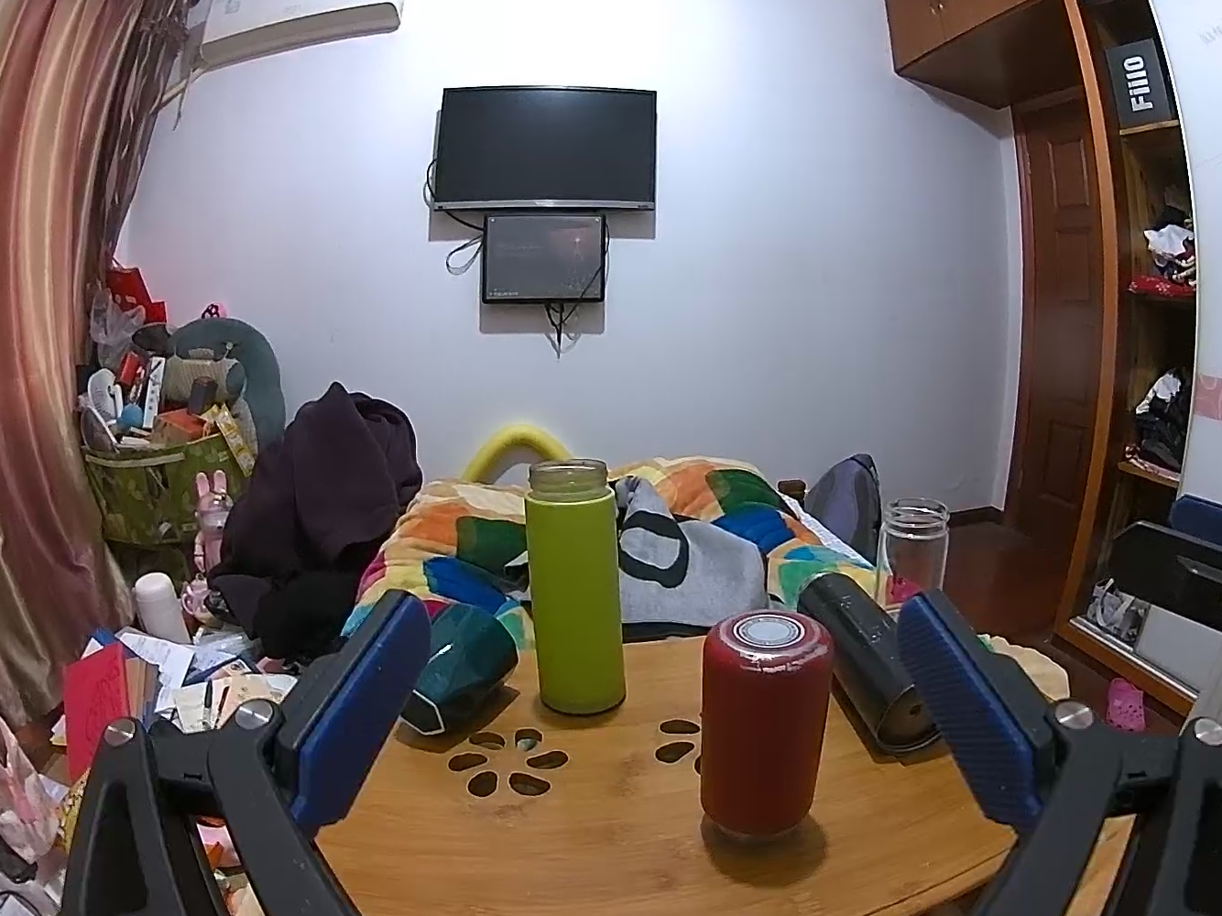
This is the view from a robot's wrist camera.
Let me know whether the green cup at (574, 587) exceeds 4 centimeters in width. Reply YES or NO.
YES

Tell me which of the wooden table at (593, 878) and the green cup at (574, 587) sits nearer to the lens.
the wooden table

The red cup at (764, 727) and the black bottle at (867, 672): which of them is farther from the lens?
the black bottle

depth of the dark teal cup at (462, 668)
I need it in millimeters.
approx. 342 millimeters

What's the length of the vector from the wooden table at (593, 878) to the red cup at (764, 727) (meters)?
approx. 0.125 meters

